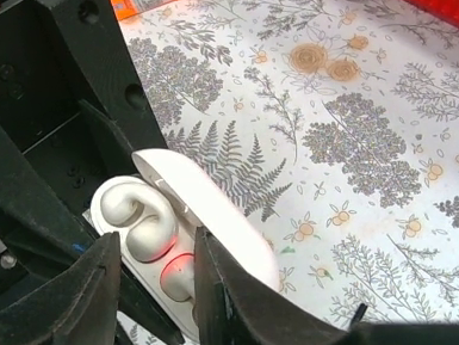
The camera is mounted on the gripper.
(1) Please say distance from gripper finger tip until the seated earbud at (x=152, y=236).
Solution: Approx. 0.1 inches
